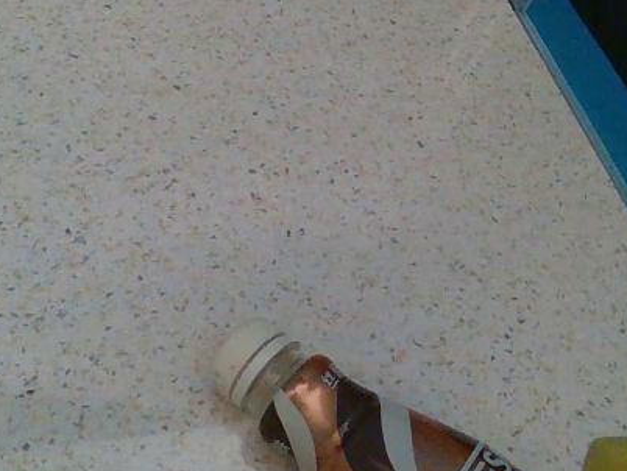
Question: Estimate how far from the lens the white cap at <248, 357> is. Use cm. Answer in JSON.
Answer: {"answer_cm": 22}

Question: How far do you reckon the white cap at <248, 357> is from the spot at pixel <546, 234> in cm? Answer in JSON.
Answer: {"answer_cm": 19}

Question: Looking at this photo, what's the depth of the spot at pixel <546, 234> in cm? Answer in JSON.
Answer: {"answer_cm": 33}

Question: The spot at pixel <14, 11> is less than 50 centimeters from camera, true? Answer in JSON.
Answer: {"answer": true}

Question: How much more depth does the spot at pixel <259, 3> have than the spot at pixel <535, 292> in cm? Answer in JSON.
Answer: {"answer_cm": 7}

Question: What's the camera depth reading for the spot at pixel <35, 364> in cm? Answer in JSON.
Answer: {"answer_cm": 23}

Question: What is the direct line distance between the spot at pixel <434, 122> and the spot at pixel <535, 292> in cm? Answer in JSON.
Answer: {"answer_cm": 11}

